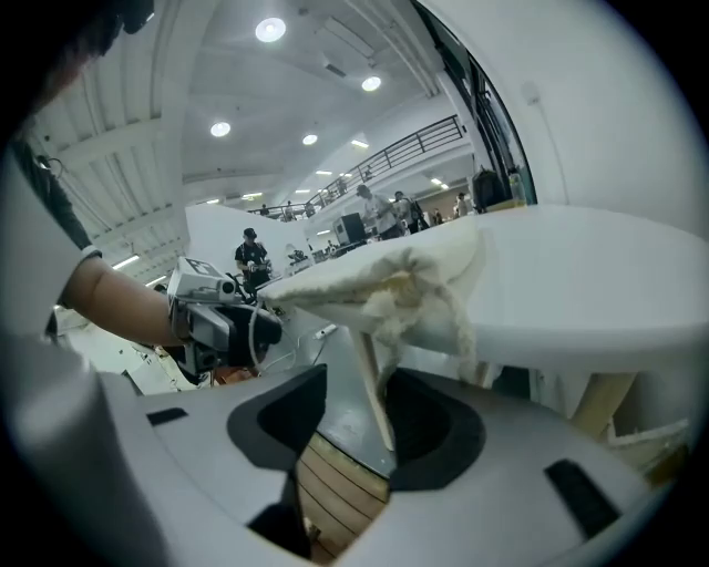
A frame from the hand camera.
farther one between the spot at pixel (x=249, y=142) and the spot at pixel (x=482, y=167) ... The spot at pixel (x=249, y=142).
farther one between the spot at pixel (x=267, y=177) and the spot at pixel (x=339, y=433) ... The spot at pixel (x=267, y=177).
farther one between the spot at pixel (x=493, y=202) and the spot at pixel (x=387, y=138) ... The spot at pixel (x=387, y=138).
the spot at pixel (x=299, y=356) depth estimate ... 1.4 metres.
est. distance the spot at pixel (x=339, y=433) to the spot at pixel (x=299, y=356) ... 0.9 metres.
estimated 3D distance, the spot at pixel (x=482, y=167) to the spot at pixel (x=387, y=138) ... 4.3 metres.
